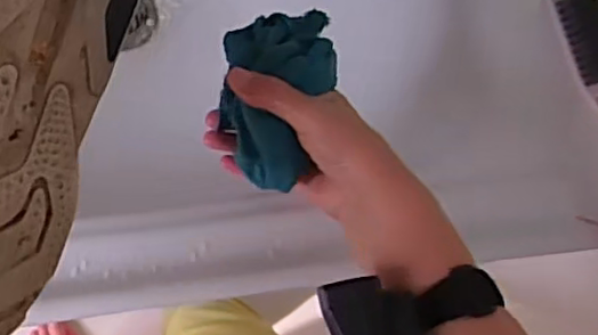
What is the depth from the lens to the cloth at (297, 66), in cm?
48.7
